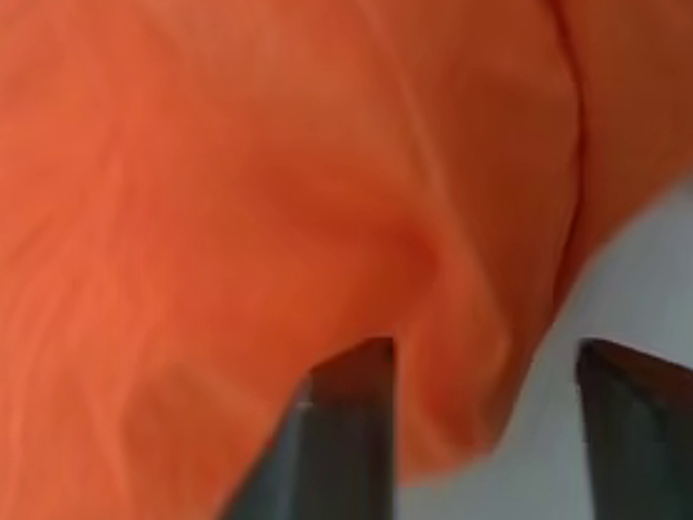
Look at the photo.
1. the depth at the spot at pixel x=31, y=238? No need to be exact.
15 cm
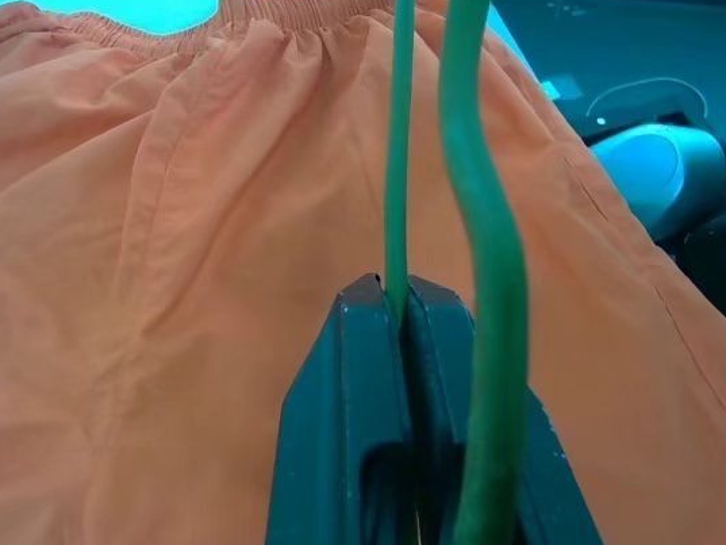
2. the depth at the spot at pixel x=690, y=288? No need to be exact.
21 cm
